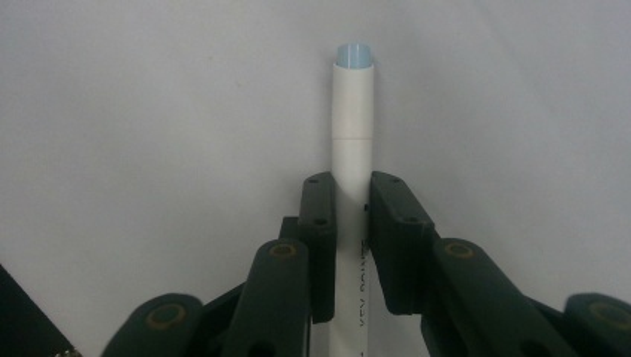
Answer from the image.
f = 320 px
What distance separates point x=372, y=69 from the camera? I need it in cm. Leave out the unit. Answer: 8.4
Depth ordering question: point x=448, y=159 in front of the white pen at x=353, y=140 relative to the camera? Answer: no
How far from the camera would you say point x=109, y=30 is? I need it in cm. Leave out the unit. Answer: 10.5
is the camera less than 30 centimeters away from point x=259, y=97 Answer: yes
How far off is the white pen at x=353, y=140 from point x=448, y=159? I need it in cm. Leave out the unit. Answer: 4.3
